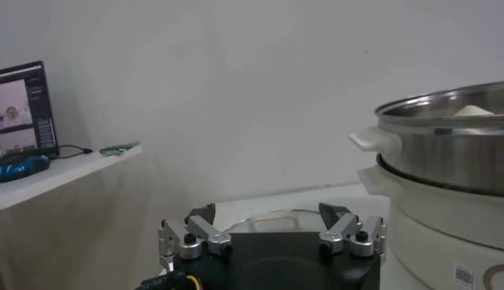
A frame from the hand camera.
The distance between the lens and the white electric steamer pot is 0.259 metres.
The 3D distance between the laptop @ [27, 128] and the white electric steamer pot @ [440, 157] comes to 0.906 metres.
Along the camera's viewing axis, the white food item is 0.371 metres out.
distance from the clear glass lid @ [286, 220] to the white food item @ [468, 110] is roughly 0.320 metres
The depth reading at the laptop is 0.685 metres.
